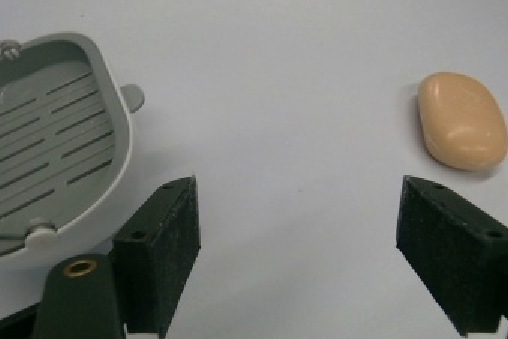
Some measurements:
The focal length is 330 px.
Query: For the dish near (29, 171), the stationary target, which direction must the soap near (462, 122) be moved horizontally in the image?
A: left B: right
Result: A
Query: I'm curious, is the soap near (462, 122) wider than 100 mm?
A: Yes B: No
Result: B
